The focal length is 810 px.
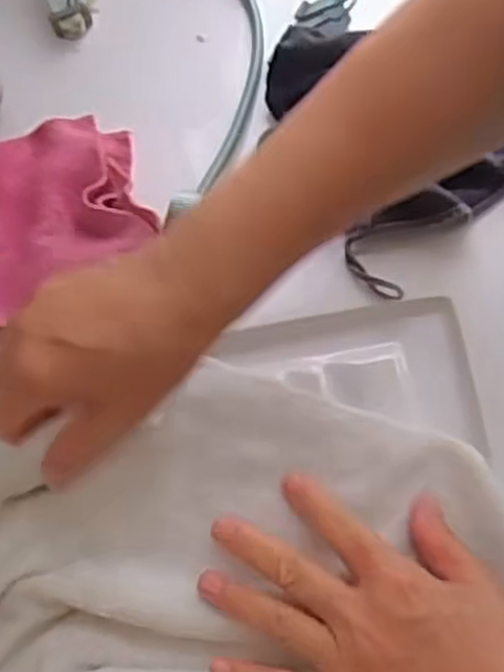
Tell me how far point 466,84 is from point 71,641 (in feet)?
1.049

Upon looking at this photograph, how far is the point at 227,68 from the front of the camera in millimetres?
851

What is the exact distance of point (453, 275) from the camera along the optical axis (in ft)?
1.491

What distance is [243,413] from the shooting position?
43.8cm

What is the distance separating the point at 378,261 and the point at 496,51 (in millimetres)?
148

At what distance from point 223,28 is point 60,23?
310mm

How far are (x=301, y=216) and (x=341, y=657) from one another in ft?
0.639

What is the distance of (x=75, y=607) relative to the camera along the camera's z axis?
40.6 cm

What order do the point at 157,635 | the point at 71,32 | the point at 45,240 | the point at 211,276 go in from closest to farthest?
the point at 211,276
the point at 157,635
the point at 45,240
the point at 71,32

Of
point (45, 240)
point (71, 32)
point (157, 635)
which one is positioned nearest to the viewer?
point (157, 635)

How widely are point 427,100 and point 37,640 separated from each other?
1.034ft

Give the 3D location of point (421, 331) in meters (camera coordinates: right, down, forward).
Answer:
(0.095, -0.002, 0.454)

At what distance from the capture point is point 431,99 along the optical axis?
0.333 m

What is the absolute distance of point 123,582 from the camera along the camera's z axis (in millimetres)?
405

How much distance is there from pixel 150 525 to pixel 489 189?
262 mm

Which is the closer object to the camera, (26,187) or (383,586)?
(383,586)

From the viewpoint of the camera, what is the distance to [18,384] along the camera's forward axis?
14.49 inches

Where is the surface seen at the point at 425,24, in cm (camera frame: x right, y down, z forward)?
(6.7, -12.1, 32.3)

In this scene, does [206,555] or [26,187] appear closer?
[206,555]

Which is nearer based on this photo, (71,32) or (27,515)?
(27,515)

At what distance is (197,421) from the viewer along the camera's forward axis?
1.433 ft

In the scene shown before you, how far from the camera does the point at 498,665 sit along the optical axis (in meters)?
0.329

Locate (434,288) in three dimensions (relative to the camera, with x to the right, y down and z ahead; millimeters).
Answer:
(101, -26, 455)
